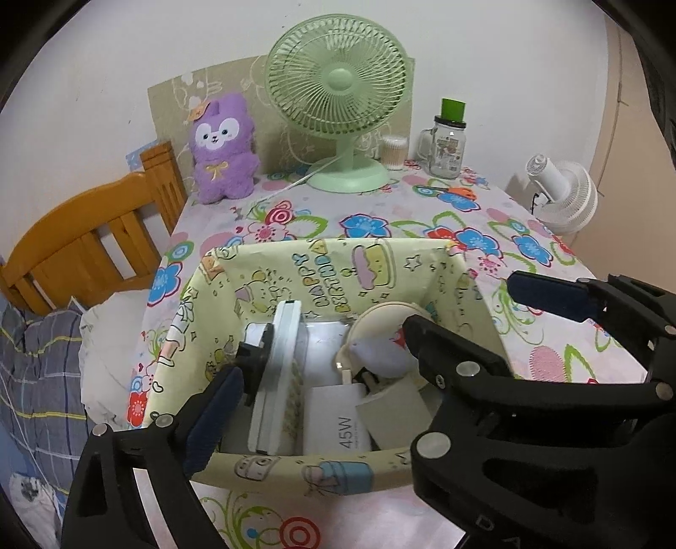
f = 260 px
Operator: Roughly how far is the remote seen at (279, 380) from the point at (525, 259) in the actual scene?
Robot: Approx. 378 mm
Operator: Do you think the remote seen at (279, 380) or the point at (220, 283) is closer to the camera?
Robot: The remote seen at (279, 380)
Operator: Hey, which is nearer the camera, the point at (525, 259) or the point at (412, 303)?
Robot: The point at (412, 303)
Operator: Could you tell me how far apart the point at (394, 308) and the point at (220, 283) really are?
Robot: Approx. 138 mm
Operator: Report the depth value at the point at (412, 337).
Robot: Approx. 104 mm
